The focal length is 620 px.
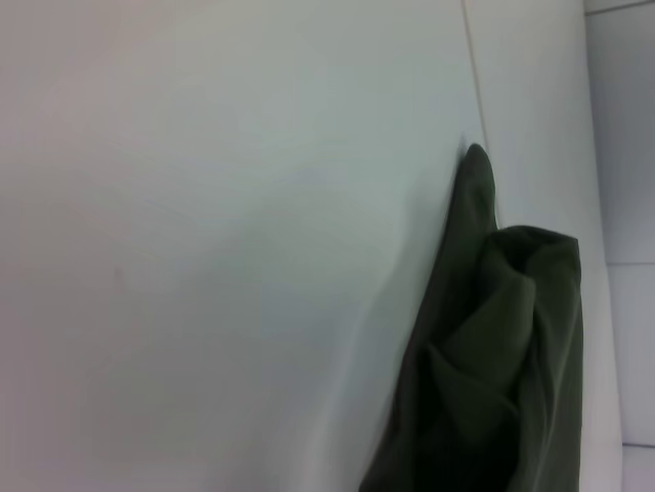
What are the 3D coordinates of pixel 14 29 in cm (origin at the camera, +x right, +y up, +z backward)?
(-4.3, 3.1, -8.9)

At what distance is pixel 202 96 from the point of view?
125mm

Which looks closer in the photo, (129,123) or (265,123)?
(129,123)

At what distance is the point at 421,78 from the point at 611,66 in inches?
27.47

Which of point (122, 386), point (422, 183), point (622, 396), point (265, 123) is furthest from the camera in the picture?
point (622, 396)

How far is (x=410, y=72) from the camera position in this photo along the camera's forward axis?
0.237 meters

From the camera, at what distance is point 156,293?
0.112 meters

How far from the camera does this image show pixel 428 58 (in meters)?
0.255

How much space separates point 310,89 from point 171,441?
96 millimetres

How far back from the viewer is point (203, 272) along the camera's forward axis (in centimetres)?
12.3

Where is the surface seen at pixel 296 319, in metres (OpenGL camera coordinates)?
(-0.006, -0.017, -0.154)

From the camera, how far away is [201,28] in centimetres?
12.6

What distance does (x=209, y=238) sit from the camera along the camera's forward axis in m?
0.125

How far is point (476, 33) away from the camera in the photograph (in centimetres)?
32.6

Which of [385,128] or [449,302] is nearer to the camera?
[385,128]

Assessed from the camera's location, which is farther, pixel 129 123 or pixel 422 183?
pixel 422 183

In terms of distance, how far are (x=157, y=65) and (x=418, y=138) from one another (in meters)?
0.143

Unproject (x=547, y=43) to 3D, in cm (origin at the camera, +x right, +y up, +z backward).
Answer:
(19.2, 17.5, -53.4)

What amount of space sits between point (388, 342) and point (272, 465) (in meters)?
0.074

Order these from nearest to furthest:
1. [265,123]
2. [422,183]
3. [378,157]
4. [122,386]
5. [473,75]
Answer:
[122,386], [265,123], [378,157], [422,183], [473,75]

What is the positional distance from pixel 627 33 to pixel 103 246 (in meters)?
0.867

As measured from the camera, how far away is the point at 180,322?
11.7cm

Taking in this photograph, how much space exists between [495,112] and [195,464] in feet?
0.962
